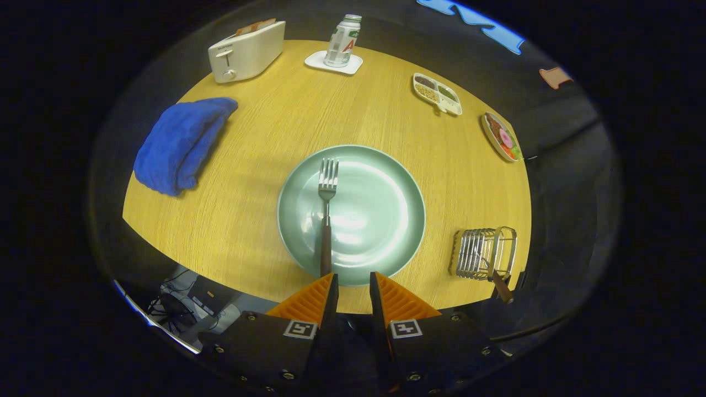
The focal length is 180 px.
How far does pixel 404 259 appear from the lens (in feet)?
0.78

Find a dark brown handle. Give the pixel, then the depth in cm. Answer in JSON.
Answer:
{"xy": [326, 250], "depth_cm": 20.4}

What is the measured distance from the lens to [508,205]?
37.8 centimetres

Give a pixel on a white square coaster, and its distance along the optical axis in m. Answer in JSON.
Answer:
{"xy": [349, 69], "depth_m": 0.323}

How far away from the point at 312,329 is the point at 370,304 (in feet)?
0.68

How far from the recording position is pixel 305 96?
11.06 inches

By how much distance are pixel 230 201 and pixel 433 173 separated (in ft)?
1.16

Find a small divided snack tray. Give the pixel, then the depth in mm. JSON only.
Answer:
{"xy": [437, 94], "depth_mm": 381}

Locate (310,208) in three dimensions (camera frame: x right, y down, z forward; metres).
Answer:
(-0.064, 0.011, 0.234)

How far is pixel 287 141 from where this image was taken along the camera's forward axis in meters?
0.25

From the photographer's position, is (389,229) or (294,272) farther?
(389,229)

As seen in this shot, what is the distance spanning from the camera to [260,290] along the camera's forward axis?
0.628 ft

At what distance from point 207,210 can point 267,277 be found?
0.15 metres

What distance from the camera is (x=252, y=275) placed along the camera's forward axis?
19.4 cm

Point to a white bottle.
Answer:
(342, 39)

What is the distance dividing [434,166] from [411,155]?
5.6cm

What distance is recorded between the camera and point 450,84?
468 millimetres

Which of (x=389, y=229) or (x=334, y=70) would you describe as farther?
(x=334, y=70)

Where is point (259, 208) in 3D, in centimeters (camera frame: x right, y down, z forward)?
(-13.8, 1.1, 22.1)

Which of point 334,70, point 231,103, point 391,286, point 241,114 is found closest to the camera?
point 391,286

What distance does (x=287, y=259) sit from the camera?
0.711 feet
